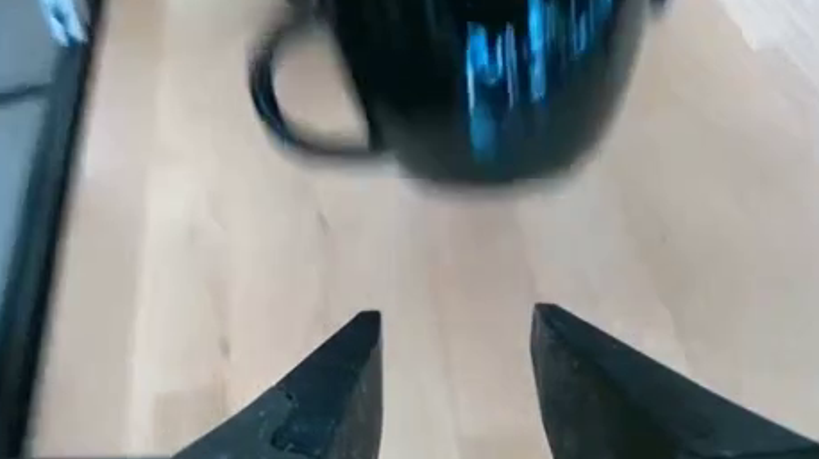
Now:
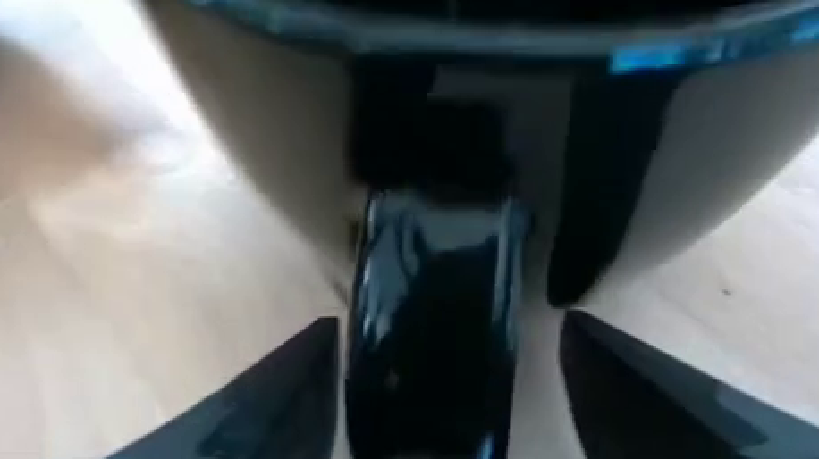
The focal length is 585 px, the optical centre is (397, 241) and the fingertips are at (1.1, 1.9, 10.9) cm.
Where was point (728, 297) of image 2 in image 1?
[667, 247]
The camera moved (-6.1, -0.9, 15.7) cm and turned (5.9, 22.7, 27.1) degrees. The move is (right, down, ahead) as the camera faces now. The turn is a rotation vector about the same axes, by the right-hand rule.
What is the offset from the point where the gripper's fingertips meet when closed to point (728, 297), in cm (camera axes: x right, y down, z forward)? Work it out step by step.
In image 1: (667, 247)
Lens distortion: small
With the camera's turn undone = (667, 247) rotated by (-5.9, -22.7, -27.1) degrees = (415, 241)
Disparity in x = 415 − 728 = -313 px
Pixels from centre = 415 − 397 = 18 px
Depth = (focal length × move right − pixels from centre × move ahead) / disparity = (585 × (-6.1) − 18 × 15.7) / (-313) = (-3568.5 − 282.6) / (-313) = -3851.1 / (-313) = 12.3 cm
Right of the camera = (x − centre x) × depth / focal length = (728 − 397) × 12.3 / 585 = 7.0 cm
Down from the camera = (y − centre y) × depth / focal length = (297 − 241) × 12.3 / 585 = 1.2 cm
Offset = (right, down, depth) − fingertips = (7.0, 1.2, 12.3) − (1.1, 1.9, 10.9) = (5.9, -0.7, 1.4) cm
Between the fingers? no
